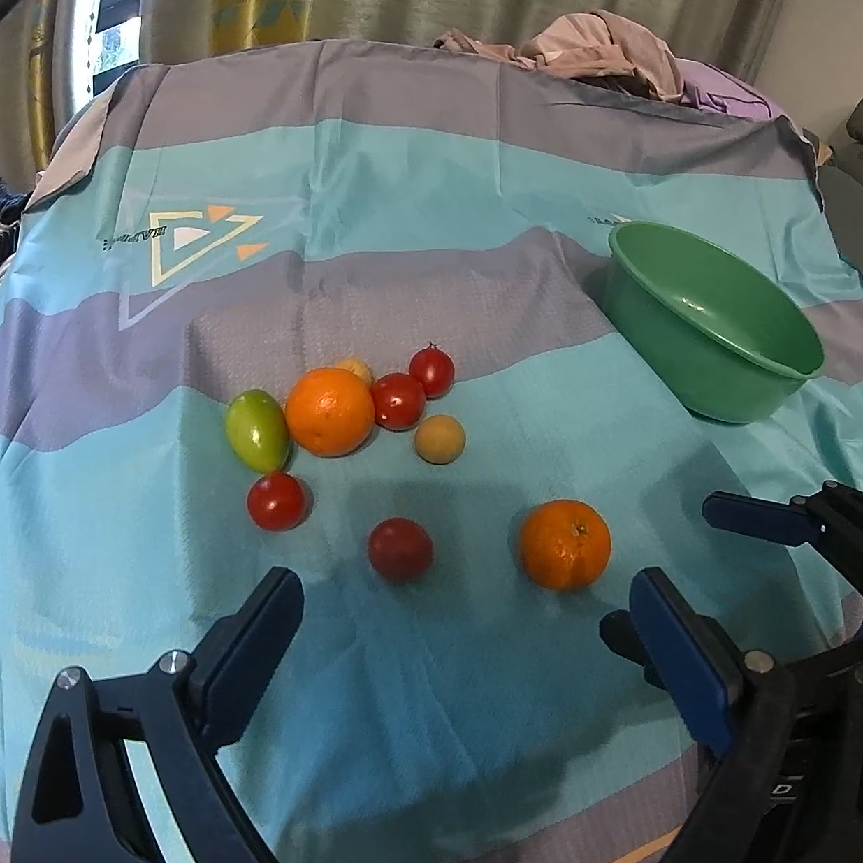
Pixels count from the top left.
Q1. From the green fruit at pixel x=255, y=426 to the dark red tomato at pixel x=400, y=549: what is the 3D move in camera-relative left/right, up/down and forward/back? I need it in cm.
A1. Right 7.5 centimeters / down 5.3 centimeters / back 1.5 centimeters

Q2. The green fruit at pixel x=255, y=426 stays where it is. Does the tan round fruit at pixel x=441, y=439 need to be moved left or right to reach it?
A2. Left

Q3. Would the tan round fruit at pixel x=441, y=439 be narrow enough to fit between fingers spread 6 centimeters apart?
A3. Yes

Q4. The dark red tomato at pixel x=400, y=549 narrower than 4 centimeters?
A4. Yes

